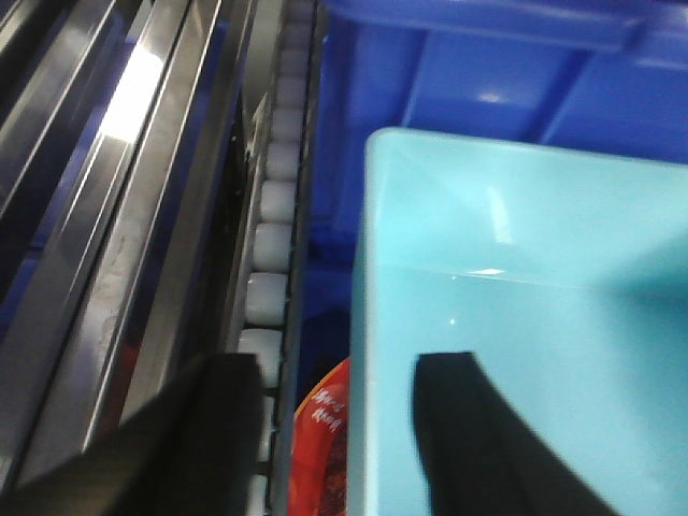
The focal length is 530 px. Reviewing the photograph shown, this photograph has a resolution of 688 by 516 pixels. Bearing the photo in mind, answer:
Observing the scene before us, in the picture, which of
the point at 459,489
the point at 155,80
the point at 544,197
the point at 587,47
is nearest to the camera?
the point at 459,489

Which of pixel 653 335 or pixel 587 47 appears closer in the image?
pixel 587 47

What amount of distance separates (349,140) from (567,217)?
13.0 centimetres

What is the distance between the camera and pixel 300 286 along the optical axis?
1.102 feet

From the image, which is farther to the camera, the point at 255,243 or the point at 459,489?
the point at 255,243

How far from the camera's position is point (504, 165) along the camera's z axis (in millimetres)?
275

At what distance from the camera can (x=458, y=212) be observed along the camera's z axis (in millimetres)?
301

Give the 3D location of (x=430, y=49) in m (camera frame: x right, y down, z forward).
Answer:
(0.044, -0.082, 0.237)

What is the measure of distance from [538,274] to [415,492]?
0.149 m

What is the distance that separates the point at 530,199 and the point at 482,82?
7.5 cm

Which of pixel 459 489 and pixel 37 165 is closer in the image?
pixel 459 489

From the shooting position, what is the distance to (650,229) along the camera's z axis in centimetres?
30.3

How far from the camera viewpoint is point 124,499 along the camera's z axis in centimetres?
7.5

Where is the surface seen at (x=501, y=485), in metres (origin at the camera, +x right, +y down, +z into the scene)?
(0.023, 0.034, 0.072)

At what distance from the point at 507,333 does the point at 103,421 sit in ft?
0.751

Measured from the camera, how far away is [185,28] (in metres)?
0.453

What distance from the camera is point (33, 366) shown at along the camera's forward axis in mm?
268

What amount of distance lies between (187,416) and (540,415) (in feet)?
0.853

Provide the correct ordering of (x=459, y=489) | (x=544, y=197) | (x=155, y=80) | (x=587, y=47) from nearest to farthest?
(x=459, y=489) < (x=587, y=47) < (x=544, y=197) < (x=155, y=80)

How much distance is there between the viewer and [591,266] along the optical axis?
32.6 cm

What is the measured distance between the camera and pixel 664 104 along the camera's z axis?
0.818 ft

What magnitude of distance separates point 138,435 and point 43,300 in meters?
0.240

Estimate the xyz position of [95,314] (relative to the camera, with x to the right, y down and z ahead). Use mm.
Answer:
(-128, 44, 291)
